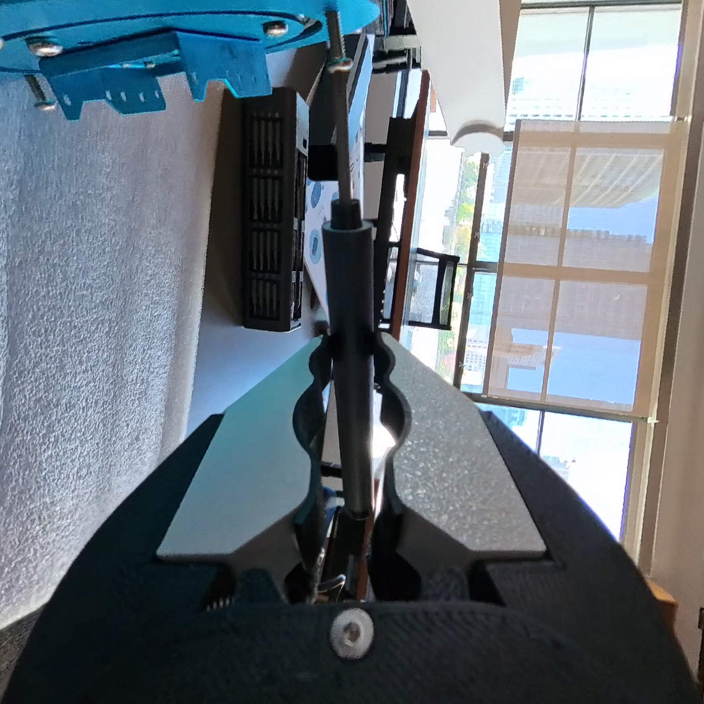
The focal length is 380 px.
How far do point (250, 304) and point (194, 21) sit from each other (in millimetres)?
226

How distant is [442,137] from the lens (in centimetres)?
364.5

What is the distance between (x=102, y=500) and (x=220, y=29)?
189mm

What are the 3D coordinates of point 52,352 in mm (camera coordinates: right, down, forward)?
(-115, 1, 147)

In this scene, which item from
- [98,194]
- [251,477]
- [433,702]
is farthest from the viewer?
[98,194]

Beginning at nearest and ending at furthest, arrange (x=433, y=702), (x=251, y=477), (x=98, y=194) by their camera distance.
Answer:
(x=433, y=702) < (x=251, y=477) < (x=98, y=194)

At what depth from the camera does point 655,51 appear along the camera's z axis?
3.356 meters

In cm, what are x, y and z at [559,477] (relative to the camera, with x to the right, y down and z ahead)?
(4.3, 2.6, 7.5)

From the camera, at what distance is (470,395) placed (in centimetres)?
341.1

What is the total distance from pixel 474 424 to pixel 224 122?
0.866 ft

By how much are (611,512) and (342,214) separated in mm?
3988

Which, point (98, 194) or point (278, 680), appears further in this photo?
point (98, 194)

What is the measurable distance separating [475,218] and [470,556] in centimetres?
385.5

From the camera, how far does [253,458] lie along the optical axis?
81 millimetres

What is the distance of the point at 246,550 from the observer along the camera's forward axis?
6.3cm

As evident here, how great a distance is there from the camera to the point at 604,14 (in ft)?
11.437

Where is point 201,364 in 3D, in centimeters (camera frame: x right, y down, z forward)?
(-10.1, 1.0, 25.6)

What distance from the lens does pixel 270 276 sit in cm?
29.5

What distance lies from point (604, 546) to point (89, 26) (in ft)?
0.445

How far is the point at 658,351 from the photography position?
311.6 cm

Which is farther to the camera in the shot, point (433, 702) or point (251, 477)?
point (251, 477)

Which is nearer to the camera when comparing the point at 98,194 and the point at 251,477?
the point at 251,477

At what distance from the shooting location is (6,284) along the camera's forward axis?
130mm
